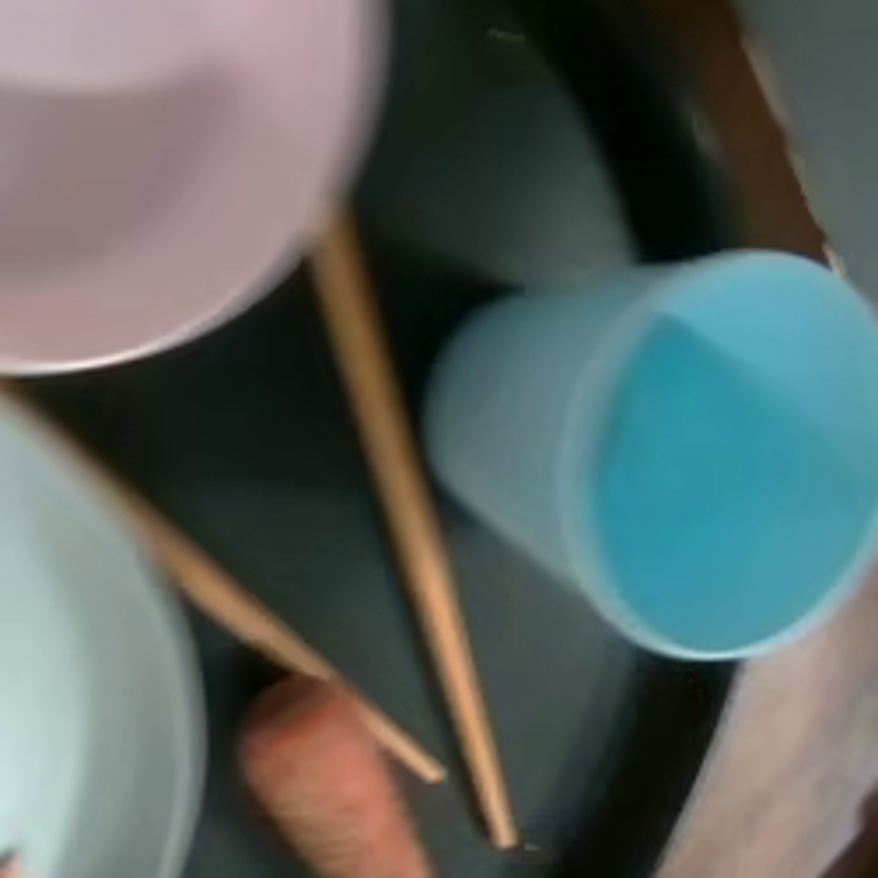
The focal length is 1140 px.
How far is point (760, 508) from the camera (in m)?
0.244
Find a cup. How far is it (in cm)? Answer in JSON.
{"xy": [673, 400], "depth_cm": 26.0}
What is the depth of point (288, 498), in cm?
27.0
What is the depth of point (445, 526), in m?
0.288
